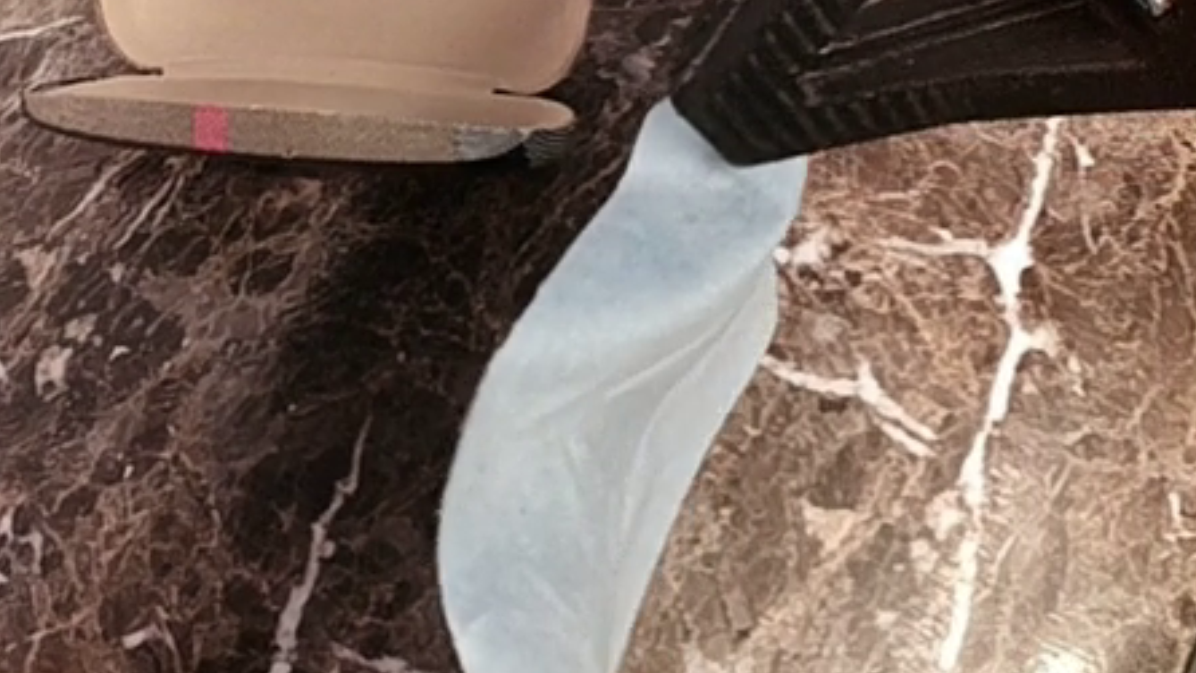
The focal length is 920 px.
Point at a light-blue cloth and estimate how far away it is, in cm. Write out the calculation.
Position in the image: (612, 384)
Endpoints: (485, 382), (695, 469)
Span in the image = sqrt((695 - 485)^2 + (469 - 382)^2) = 227 px
Actual span ≈ 3.0 cm
Depth = focal length * actual span / span in the image = 920 * 3.0 / 227 = 12.2 cm
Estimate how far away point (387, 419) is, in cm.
24.0
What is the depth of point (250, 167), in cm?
26.6
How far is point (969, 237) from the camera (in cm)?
26.7
